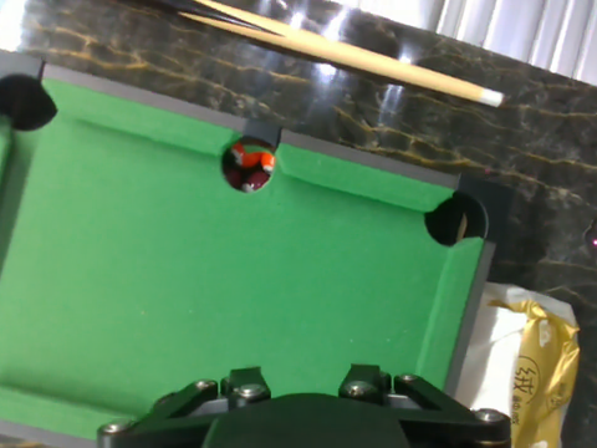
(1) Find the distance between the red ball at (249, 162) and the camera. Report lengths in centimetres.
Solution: 40.4 centimetres
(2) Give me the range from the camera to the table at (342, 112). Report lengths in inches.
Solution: 17.0 inches
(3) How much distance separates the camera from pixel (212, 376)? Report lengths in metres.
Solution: 0.376 metres
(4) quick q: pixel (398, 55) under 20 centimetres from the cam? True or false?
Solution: False
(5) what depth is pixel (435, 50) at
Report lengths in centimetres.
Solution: 43.5 centimetres
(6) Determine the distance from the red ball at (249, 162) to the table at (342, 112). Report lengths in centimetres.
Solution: 8.6 centimetres
